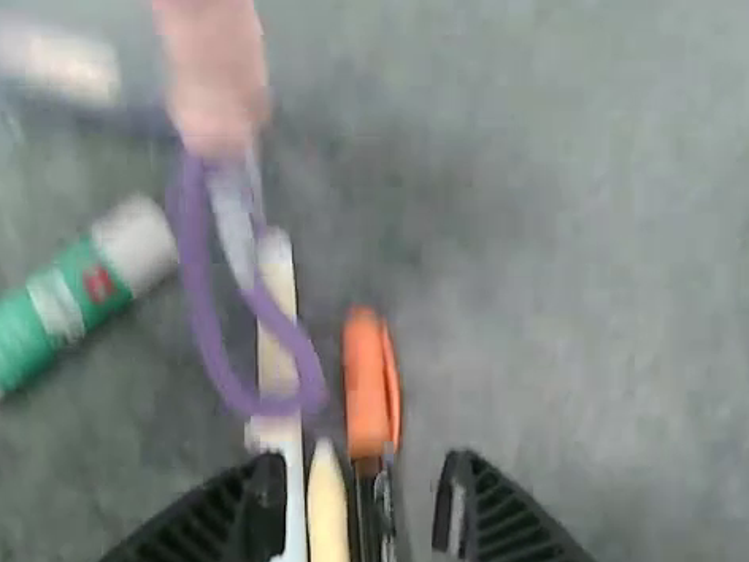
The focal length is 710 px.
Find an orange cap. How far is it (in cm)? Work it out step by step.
Pixel: (370, 380)
Edges: (344, 383), (401, 381)
Size in the image = √((401 − 344)² + (383 − 381)²) = 57 px
Real size ≈ 1.7 cm
Distance = focal length × real size ÷ size in the image = 710 × 1.7 ÷ 57 = 21.2 cm
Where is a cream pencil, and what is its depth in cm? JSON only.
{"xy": [329, 561], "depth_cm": 19.3}
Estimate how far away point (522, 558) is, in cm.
9.9
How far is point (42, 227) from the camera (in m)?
0.240
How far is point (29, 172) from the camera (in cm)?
24.9
